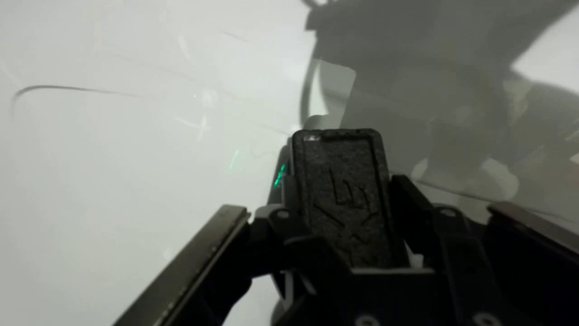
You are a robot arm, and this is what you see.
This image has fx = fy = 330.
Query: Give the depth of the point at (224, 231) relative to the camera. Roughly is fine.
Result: 11cm, roughly.
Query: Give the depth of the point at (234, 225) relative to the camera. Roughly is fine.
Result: 12cm, roughly.
